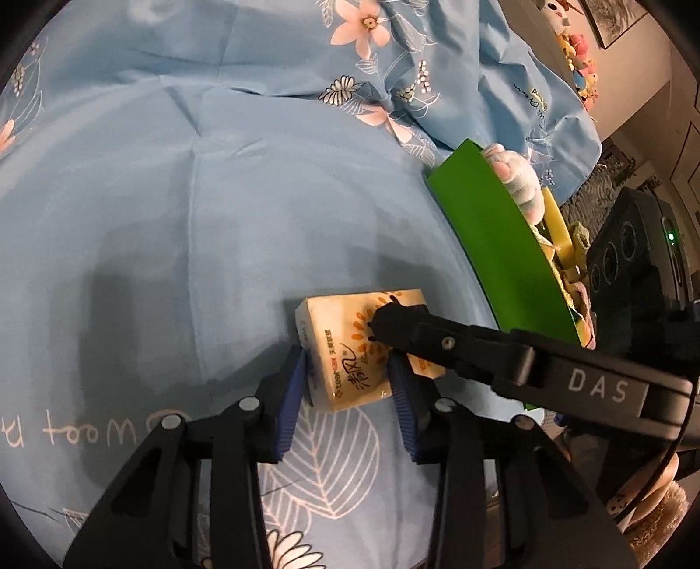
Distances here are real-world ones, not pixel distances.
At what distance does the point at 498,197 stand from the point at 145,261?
0.276m

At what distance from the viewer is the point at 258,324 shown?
129 mm

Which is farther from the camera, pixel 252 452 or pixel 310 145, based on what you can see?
pixel 310 145

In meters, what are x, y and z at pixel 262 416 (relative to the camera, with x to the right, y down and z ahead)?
(-0.028, 0.041, 0.074)

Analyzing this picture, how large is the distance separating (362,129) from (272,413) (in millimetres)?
314

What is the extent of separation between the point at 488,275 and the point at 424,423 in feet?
0.661

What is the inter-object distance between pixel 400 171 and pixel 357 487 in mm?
278

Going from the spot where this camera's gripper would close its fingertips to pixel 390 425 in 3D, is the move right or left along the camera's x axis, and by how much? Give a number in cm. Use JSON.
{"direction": "right", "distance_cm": 2.2}

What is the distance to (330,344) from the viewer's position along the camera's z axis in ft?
0.375

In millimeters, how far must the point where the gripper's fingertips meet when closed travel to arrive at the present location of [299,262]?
63

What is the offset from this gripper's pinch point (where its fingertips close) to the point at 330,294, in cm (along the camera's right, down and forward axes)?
(-1.2, -3.0, 2.5)

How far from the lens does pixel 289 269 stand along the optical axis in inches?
5.96

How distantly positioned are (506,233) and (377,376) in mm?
182

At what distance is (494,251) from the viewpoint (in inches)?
8.82

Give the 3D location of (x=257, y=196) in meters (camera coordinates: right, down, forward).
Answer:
(-0.062, -0.060, 0.165)

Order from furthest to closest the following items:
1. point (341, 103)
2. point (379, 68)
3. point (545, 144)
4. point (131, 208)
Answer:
point (545, 144) → point (341, 103) → point (379, 68) → point (131, 208)

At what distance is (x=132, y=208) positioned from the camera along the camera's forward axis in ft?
0.394

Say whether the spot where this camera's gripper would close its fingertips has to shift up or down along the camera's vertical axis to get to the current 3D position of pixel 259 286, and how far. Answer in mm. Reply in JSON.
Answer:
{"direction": "up", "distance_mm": 35}

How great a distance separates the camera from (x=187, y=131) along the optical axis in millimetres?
166

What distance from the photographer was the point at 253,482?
0.051m

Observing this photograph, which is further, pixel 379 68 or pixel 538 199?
pixel 379 68

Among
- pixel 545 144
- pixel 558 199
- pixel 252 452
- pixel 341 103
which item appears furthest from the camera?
pixel 558 199

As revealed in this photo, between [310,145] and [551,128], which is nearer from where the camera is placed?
[310,145]

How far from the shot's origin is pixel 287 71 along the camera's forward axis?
0.779 feet

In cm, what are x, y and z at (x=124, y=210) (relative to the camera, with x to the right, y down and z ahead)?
(-14.0, -4.7, 11.7)

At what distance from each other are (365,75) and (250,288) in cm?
30.0

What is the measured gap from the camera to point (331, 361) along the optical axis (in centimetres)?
11.2
